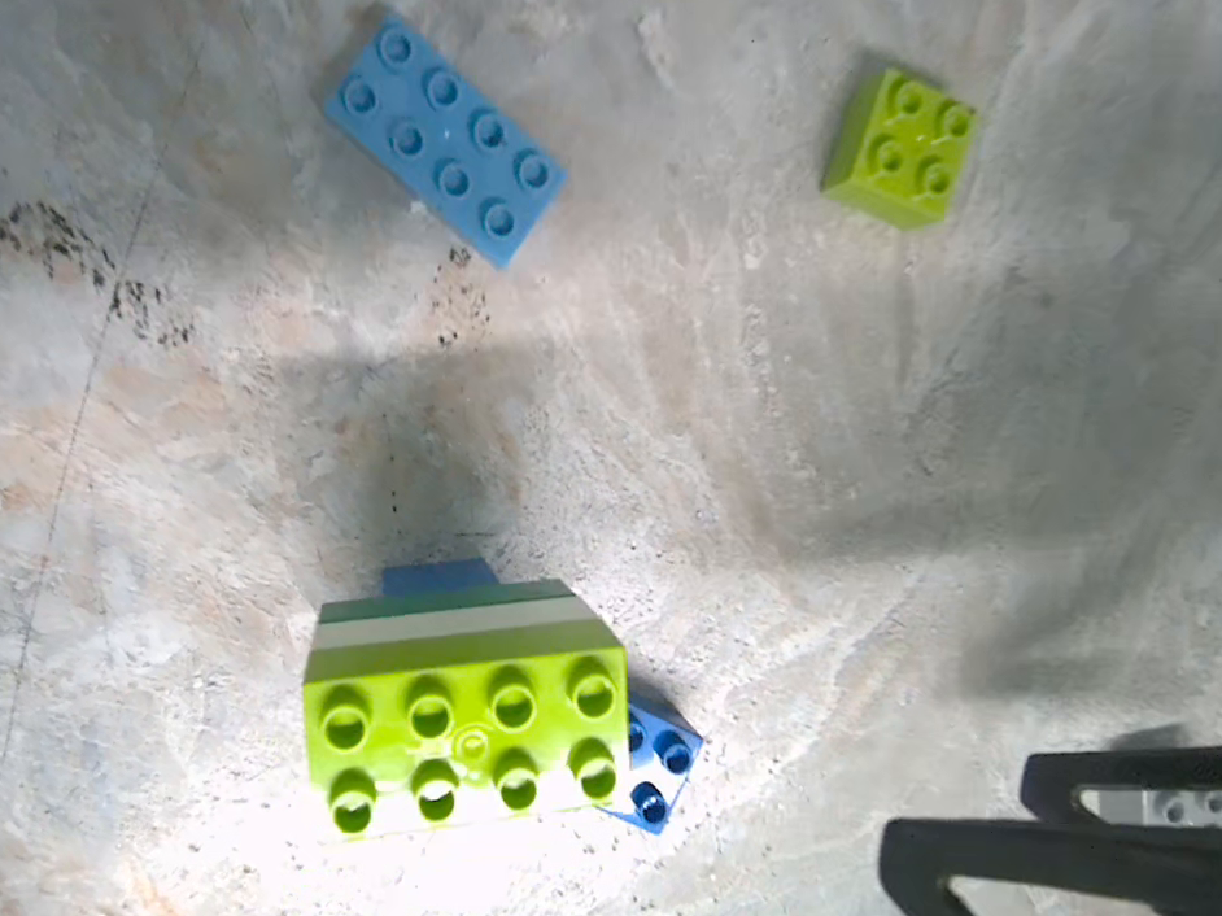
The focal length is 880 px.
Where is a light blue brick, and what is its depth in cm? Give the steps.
Location: (420, 120)
Edge pixels: (405, 185), (485, 97)
Size in the image = √((485 − 405)² + (185 − 97)²) = 119 px
Real size ≈ 3.2 cm
Distance from the camera = focal length × real size / size in the image = 880 × 3.2 / 119 = 23.7 cm
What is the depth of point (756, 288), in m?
0.27
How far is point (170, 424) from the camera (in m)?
0.25
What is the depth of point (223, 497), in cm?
25.5
